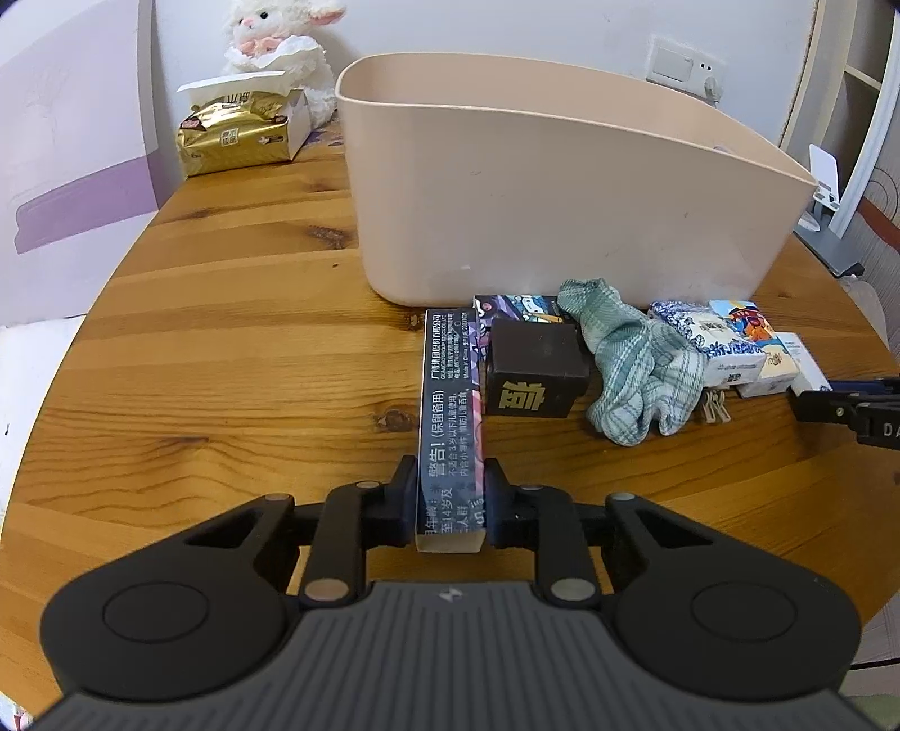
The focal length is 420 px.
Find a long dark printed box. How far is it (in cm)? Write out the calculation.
Location: (450, 416)
Edges: (419, 430), (481, 430)
Span in pixels = 481 - 419 = 62 px
Real span ≈ 2.2 cm
Distance = focal length * real span / span in pixels = 420 * 2.2 / 62 = 14.9 cm
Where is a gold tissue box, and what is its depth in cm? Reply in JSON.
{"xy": [242, 129], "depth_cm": 34.9}
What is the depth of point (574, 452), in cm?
18.4
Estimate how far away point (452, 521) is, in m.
0.123
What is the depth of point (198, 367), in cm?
20.4
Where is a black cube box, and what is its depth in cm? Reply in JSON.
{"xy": [534, 370], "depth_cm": 17.3}
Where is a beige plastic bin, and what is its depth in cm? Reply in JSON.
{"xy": [550, 186], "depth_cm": 16.4}
